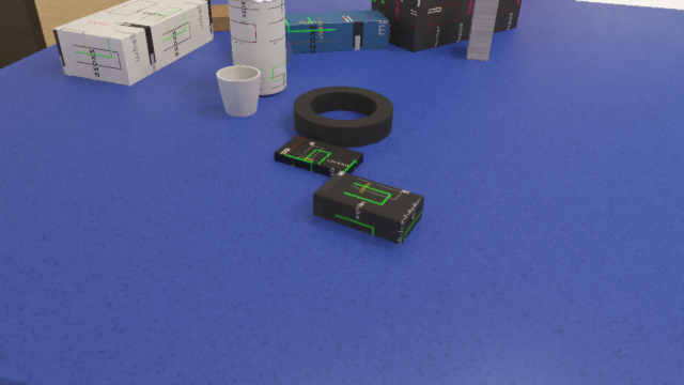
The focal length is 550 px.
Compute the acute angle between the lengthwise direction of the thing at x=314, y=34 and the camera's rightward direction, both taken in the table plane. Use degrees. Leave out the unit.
15
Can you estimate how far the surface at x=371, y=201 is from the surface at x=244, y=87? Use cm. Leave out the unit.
24.3
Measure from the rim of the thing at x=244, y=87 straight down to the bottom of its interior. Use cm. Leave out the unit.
4.3
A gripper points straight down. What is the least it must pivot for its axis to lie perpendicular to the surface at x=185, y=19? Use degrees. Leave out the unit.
90
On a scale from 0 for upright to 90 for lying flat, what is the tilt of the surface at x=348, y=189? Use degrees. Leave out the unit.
90
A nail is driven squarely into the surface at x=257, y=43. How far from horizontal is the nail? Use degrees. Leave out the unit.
0
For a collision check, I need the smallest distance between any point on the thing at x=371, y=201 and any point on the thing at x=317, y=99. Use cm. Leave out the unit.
8.6
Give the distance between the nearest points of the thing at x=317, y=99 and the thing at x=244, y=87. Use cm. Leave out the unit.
4.6
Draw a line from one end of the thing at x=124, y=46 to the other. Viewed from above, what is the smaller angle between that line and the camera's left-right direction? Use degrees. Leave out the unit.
71
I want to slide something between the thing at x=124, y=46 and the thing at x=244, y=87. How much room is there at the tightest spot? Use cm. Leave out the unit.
14.0
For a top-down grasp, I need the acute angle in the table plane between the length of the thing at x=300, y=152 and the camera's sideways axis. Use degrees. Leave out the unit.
27
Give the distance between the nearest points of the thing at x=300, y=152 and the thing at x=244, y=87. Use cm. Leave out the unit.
8.7
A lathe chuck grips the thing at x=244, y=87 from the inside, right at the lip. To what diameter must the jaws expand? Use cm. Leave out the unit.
4.5
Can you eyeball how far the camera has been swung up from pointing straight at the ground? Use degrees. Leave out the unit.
57
